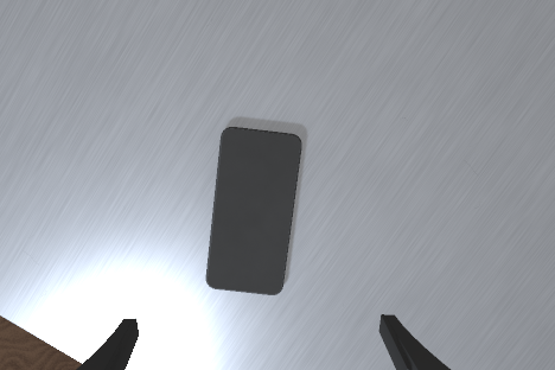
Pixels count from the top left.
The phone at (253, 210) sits 173 mm from the gripper's fingertips.
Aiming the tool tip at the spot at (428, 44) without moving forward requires 155 mm right and 122 mm up.
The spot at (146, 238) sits 208 mm from the gripper's fingertips.
